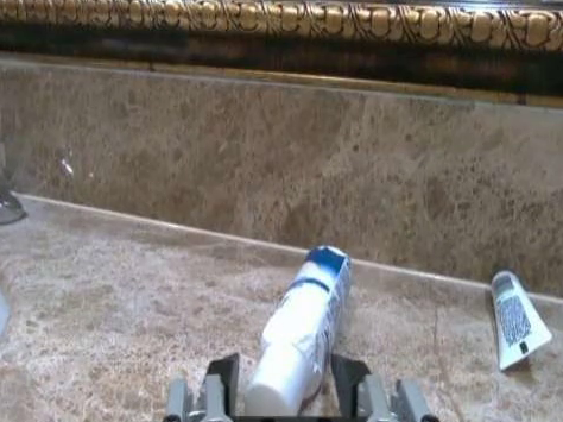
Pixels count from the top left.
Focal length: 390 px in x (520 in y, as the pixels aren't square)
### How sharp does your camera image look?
Slightly soft and grainy

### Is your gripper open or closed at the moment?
Open

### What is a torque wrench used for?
A torque wrench is used to tighten bolts or nuts to a specific torque.

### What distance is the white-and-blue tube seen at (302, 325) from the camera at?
225 mm

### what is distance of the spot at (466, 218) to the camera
341 mm

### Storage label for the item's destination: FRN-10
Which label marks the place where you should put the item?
The item should go to the place labelled FRN-10.

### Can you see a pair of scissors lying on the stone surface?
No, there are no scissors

